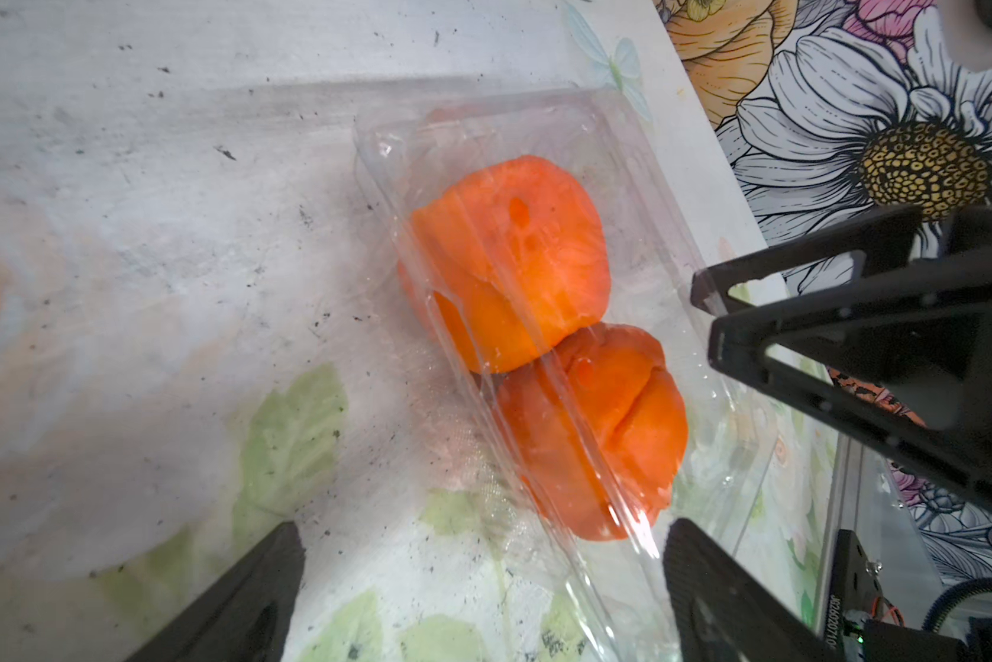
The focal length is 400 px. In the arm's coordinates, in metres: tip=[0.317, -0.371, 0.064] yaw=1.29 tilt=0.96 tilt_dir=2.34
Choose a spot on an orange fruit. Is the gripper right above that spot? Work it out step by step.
Orange fruit: at (511, 234)
Spot straight below the gripper: (394, 518)
Gap right in the picture ~ 0.017 m
Gap up in the picture ~ 0.088 m
Picture right, in the arm's axes = (cos(yaw), sin(yaw)) = (cos(1.29), sin(1.29)) = (0.277, 0.961)
Picture up, in the arm's axes = (-sin(yaw), cos(yaw)) = (-0.961, 0.277)
Move = gap right * picture right + gap up * picture up = 0.017 * (0.277, 0.961) + 0.088 * (-0.961, 0.277) = (-0.080, 0.041) m
Goal = tip + move = (0.317, -0.371) + (-0.080, 0.041) = (0.237, -0.330) m
Length of the move = sqrt((-0.080)**2 + 0.041**2) = 0.090 m
Lined up (within 0.02 m)? 0.090 >= 0.02, so no
